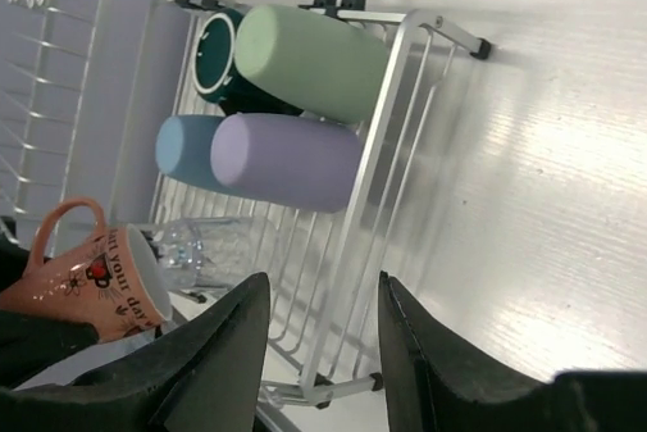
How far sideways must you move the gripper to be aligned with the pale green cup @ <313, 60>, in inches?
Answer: Estimate: 0.6 inches to the left.
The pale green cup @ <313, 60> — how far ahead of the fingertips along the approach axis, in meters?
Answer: 0.236 meters.
